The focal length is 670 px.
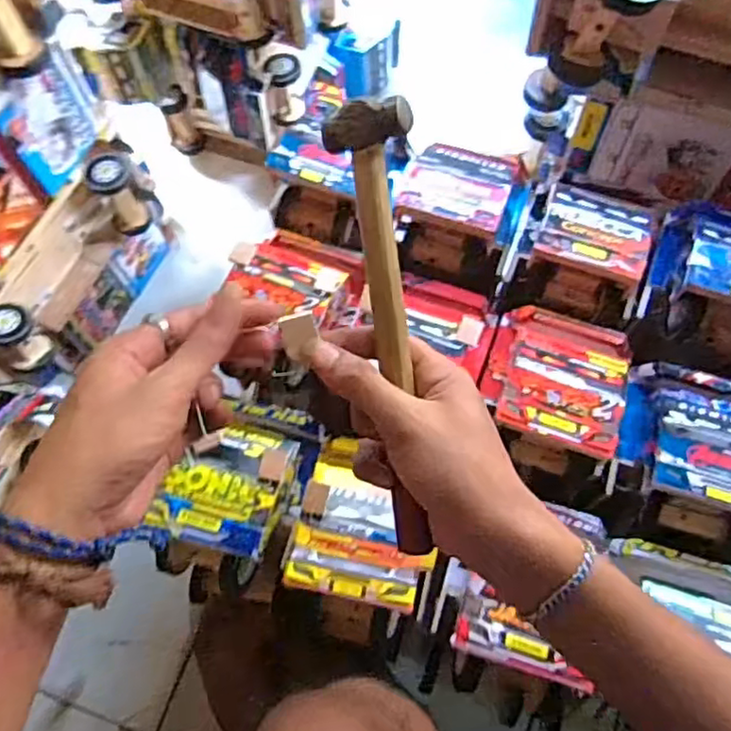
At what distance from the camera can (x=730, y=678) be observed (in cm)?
31.0

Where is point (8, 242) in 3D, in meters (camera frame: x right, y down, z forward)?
(-0.374, -0.129, 0.701)

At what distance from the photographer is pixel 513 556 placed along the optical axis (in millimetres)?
320

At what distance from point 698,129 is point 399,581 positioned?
1.814ft

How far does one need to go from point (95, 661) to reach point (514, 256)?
0.678 meters

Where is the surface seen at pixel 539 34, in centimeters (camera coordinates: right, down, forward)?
(17.6, -33.5, 67.6)

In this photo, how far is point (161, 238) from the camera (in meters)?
0.981

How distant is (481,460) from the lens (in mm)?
322

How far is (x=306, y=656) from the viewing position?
762 mm

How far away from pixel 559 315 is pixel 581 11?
290 mm

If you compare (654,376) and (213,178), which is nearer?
(654,376)

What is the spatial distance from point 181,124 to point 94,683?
777 millimetres

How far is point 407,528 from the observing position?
0.361 meters

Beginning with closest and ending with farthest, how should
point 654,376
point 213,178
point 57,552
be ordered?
point 57,552 < point 654,376 < point 213,178

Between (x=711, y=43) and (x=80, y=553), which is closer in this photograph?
(x=80, y=553)

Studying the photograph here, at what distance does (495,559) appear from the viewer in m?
0.326

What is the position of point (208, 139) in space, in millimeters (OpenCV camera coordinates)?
(-246, -355, 1046)

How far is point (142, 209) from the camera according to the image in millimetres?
848

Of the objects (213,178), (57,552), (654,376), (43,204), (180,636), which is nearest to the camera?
(57,552)

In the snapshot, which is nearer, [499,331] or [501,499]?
[501,499]

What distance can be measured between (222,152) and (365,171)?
79.1cm

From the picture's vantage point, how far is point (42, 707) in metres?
0.757
